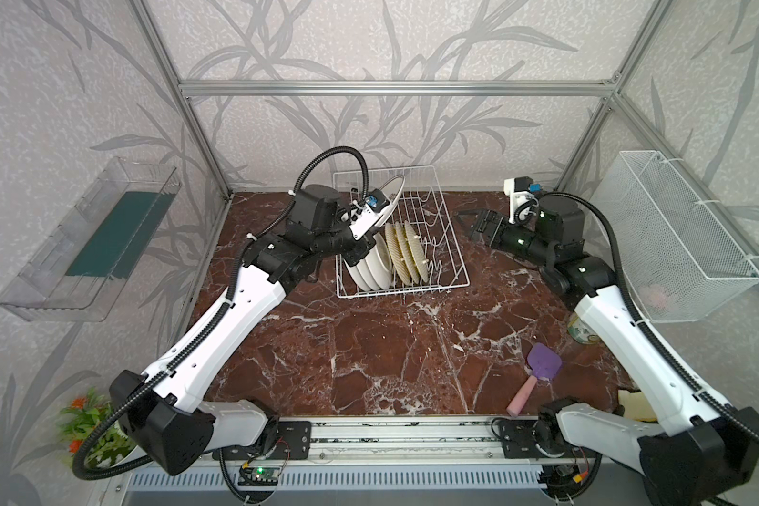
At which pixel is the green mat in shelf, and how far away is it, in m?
(137, 219), 0.668 m
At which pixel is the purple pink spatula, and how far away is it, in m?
(542, 362), 0.838 m
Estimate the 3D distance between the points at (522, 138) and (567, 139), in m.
0.147
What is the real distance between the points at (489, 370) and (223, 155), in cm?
101.6
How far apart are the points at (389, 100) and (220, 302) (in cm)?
76.5
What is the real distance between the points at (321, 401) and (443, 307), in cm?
38.6
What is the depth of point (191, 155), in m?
1.074
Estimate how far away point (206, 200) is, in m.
1.157
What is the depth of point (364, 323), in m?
0.928
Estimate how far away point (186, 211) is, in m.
1.046
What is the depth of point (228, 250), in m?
1.084
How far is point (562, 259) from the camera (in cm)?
56.7
